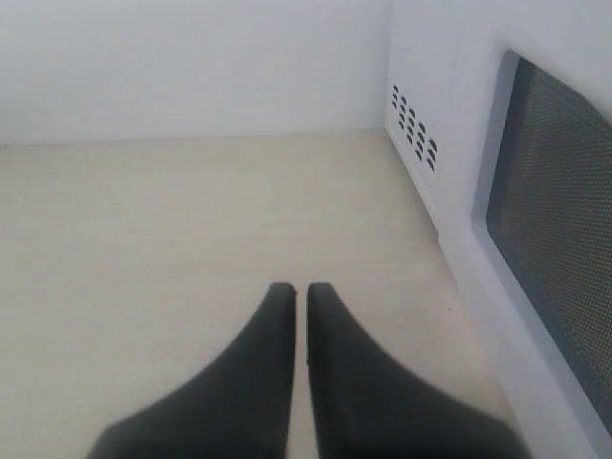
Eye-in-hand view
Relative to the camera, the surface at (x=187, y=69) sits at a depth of 61.8 cm.
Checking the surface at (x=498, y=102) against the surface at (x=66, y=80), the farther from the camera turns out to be the surface at (x=66, y=80).
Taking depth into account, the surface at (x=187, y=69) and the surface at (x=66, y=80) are 16.2 cm apart.
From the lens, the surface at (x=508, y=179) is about 30.3 cm away.
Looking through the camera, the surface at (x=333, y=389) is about 6.9 cm away.
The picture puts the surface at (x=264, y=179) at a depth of 57.3 cm.
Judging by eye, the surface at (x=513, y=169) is 29.3 cm from the camera.
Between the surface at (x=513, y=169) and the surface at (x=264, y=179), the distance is 33.2 cm.
